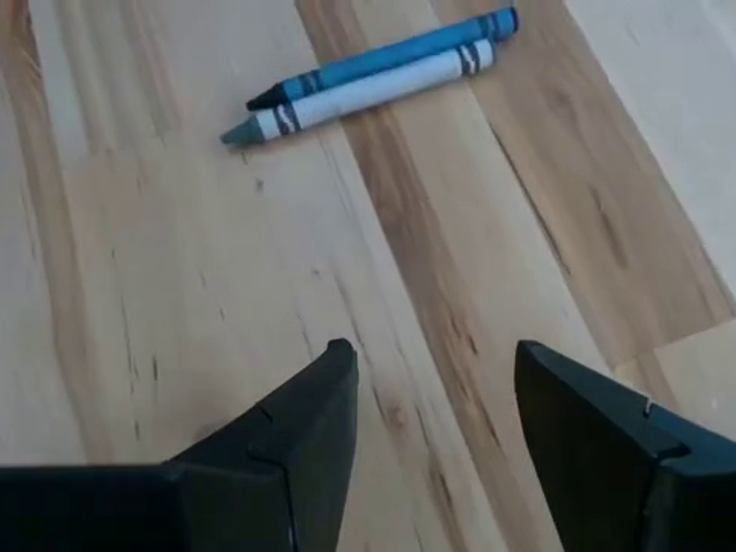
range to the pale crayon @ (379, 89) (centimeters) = 15.6
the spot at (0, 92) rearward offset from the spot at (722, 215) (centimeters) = 2.7
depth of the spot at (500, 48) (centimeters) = 16.4
